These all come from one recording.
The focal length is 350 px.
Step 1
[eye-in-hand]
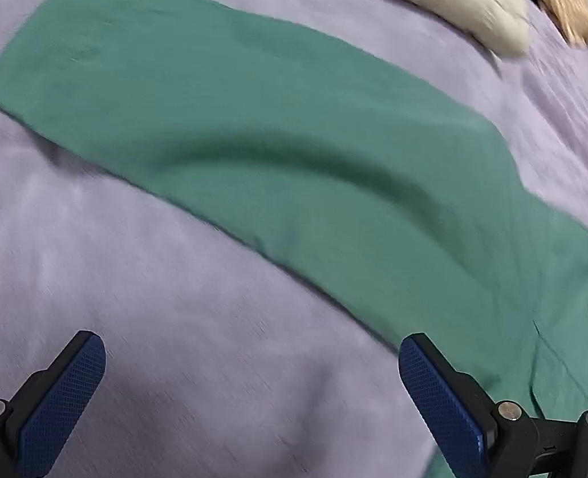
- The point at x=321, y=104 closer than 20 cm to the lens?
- Yes.
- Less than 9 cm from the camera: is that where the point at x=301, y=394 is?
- No.
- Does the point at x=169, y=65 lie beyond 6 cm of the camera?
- Yes.
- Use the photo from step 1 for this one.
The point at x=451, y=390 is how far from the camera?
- 7.8 cm.
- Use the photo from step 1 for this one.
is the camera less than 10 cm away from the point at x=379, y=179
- No.
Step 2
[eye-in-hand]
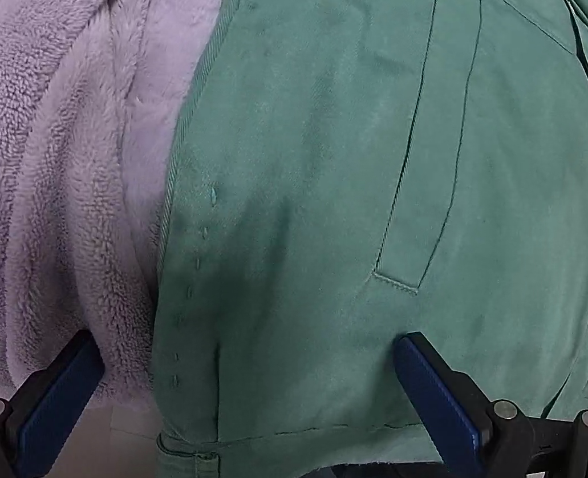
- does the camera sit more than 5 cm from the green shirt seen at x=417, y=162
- Yes.
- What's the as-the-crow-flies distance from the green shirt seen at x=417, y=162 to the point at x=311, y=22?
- 5.7 cm.
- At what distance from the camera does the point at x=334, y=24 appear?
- 9.7 cm.
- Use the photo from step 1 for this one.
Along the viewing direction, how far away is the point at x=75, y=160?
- 12.3 cm.
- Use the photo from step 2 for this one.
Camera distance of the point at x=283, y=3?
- 9.2 cm.
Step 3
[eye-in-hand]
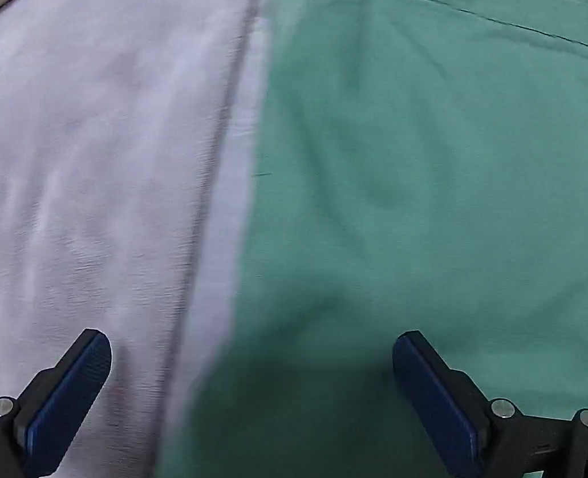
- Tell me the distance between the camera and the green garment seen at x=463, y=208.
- 13.5 cm.
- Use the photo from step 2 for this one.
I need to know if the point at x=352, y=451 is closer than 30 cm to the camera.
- Yes.
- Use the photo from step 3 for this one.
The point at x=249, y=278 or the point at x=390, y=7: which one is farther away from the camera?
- The point at x=390, y=7.
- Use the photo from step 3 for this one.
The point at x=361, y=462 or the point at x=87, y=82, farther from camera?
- The point at x=87, y=82.
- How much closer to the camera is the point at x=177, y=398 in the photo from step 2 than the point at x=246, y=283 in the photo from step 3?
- 3.9 cm.
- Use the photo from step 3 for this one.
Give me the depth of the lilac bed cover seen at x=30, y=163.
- 14.6 cm.
